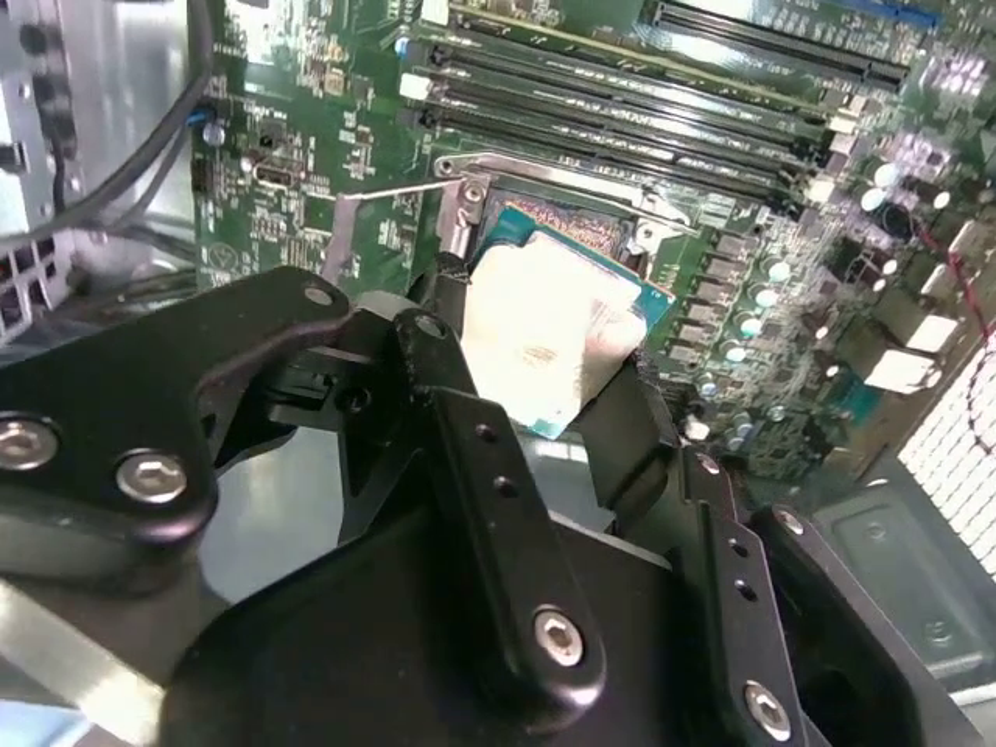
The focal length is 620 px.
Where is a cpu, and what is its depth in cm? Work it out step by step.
Location: (550, 329)
Edges: (469, 285), (614, 371)
Size in the image = √((614 - 469)² + (371 - 285)²) = 169 px
True size ≈ 4.0 cm
Depth = focal length × true size / size in the image = 620 × 4.0 / 169 = 14.7 cm
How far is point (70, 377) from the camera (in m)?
0.065
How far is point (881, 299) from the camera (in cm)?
26.0
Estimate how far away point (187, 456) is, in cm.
6.4
